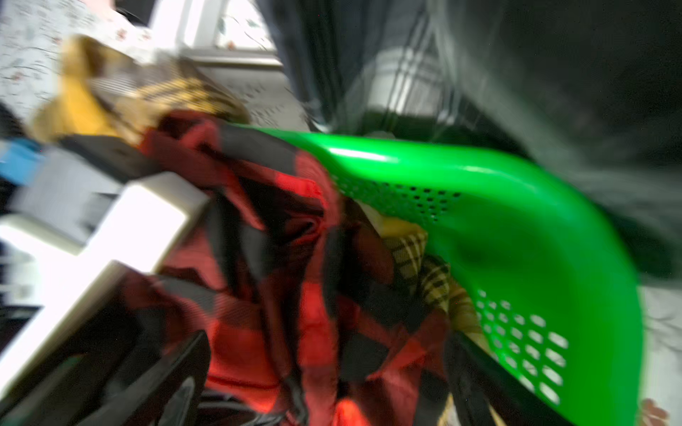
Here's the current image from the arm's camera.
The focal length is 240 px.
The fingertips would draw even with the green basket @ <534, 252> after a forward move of 3.1 centimeters.
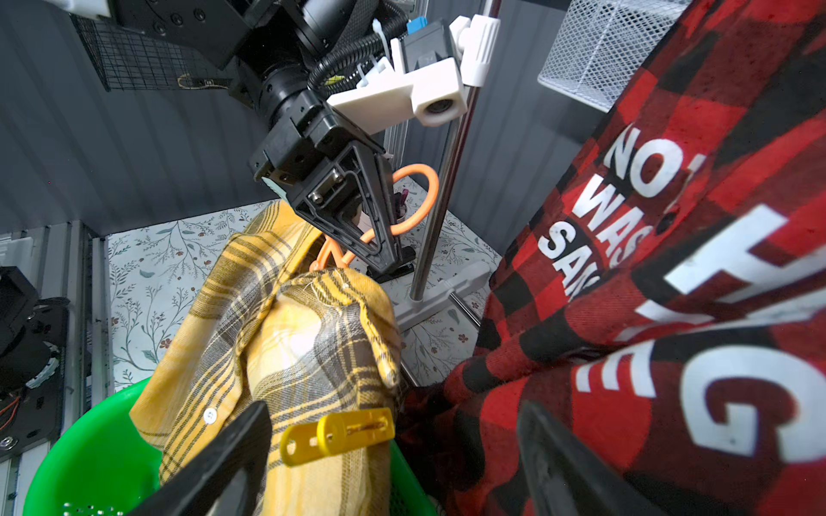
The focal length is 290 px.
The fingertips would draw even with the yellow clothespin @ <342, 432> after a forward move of 0.5 centimeters.
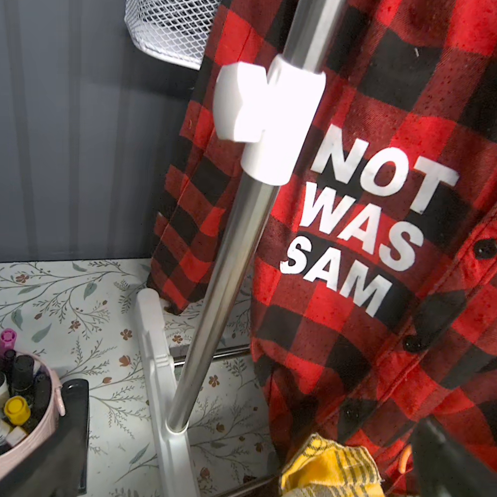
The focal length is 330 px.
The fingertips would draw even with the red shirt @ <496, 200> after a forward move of 13.5 centimeters.
